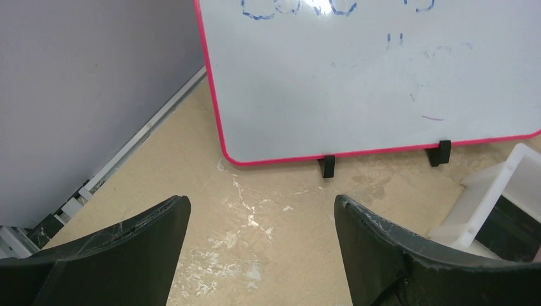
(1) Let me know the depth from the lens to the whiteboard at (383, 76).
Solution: Around 31.1 centimetres.
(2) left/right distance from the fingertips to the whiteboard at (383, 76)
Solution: Around 13.1 centimetres to the right.
